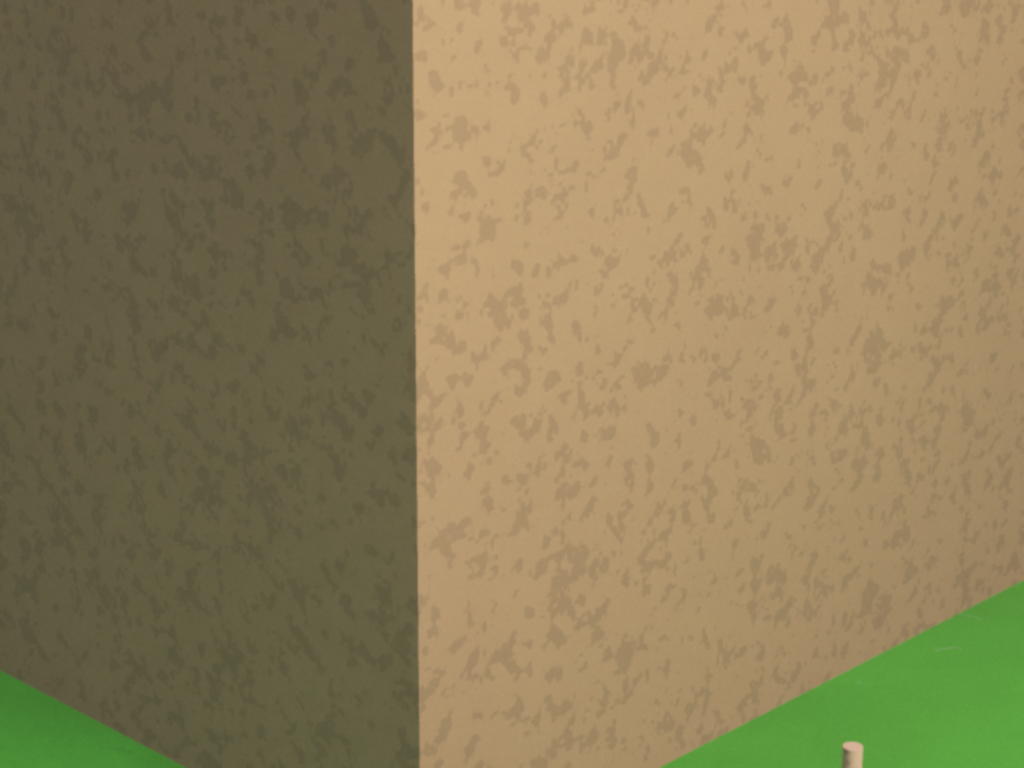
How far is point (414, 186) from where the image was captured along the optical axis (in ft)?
1.043

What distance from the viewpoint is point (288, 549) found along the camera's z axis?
0.359 m

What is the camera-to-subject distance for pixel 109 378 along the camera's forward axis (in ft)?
1.268

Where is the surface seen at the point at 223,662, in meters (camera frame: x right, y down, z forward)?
(-0.053, 0.051, 0.380)

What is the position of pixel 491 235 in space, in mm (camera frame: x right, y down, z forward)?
(-3, -24, 333)

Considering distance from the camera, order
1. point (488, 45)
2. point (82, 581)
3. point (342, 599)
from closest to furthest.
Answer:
point (488, 45)
point (342, 599)
point (82, 581)

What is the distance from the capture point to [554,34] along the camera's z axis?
0.334 m

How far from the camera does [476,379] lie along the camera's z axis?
0.337 meters

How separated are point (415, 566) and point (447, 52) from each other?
83 mm

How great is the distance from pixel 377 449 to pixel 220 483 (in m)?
0.044

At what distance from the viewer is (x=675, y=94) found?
359mm

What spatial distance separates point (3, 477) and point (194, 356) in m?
0.075

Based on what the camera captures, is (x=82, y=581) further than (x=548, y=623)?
Yes

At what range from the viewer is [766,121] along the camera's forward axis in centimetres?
38.0

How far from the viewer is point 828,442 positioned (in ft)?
1.366

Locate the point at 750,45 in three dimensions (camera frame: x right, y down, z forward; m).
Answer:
(0.043, -0.061, 0.372)

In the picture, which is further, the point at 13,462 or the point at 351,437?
the point at 13,462

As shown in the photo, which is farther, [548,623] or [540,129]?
[548,623]

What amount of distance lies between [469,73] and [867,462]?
0.148m

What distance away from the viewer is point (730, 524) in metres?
0.397

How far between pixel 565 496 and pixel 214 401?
0.064m

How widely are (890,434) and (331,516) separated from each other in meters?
0.138

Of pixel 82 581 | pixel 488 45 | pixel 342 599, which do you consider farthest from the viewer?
pixel 82 581
